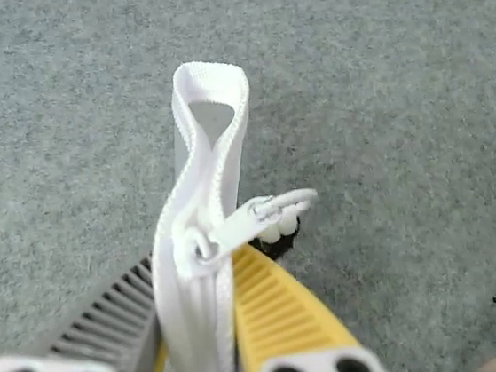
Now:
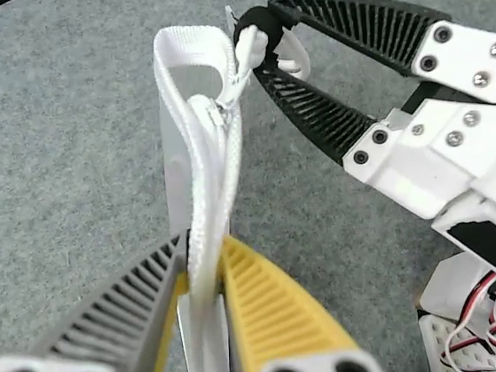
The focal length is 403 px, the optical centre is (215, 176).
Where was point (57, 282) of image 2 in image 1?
[73, 286]
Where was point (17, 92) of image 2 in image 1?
[70, 72]
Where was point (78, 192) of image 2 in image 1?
[113, 193]
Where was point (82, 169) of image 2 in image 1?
[121, 169]
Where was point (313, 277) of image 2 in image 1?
hidden
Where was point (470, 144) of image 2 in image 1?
out of view
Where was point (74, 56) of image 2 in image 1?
[136, 46]
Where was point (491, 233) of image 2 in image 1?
out of view
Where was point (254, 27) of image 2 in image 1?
moved
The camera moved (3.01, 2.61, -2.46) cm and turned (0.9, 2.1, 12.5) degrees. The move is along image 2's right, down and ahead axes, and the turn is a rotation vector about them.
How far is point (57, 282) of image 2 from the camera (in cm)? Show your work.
Same point in image 1: (73, 286)
Lens distortion: small
With the camera's turn undone = (73, 286) rotated by (-0.9, -2.1, -12.5) degrees = (84, 325)
Parallax in y = 325 - 282 = 43 px
Pixels from centre = 325 - 176 = 149 px
Depth = (focal length * move down - pixels from centre * move ahead) / parallax = (403 * 2.61 - 149 * (-2.46)) / 43 = (1051.83 - (-366.54)) / 43 = 1418.37 / 43 = 33.0 cm
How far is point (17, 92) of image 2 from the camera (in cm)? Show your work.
Same point in image 1: (70, 72)
Lens distortion: small
With the camera's turn undone = (70, 72) rotated by (-0.9, -2.1, -12.5) degrees = (35, 113)
Parallax in y = 113 - 92 = 21 px
Pixels from centre = 113 - 176 = -63 px
Depth = (focal length * move down - pixels from centre * move ahead) / parallax = (403 * 2.61 - (-63) * (-2.46)) / 21 = (1051.83 - 154.98) / 21 = 896.85 / 21 = 42.7 cm
